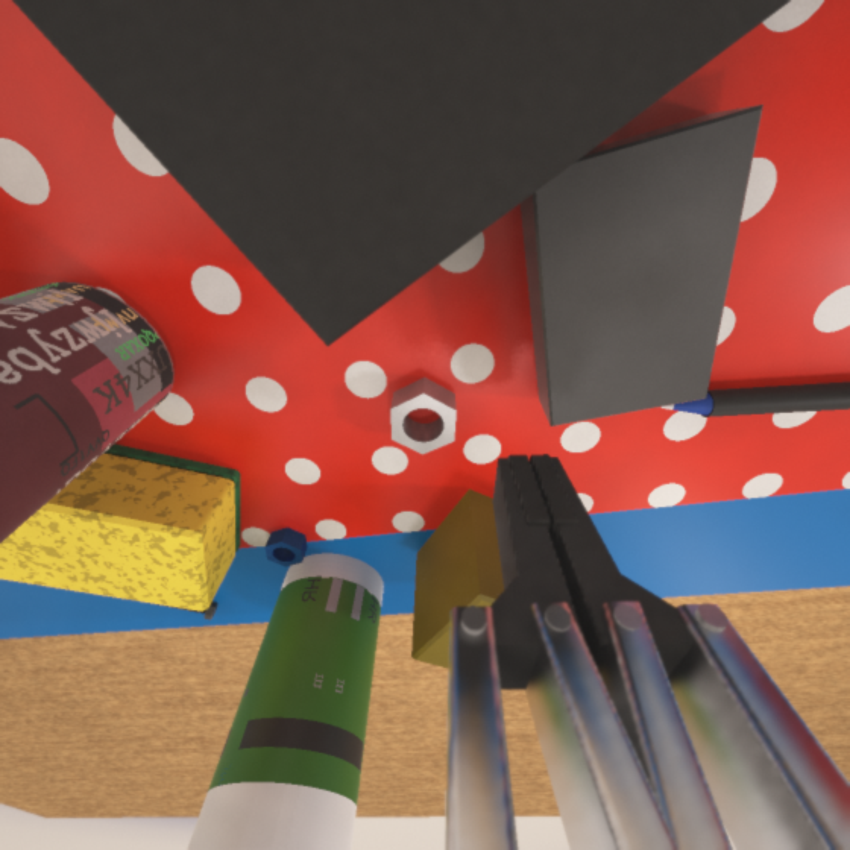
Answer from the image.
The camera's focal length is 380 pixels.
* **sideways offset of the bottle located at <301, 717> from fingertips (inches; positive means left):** 3.2
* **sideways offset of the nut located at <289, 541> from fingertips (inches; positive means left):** 4.1
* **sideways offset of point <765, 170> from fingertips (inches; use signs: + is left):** -2.8
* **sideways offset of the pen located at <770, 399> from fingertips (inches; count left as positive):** -4.0
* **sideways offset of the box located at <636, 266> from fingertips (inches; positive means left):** -1.2
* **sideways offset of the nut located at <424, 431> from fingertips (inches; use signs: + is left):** 1.2
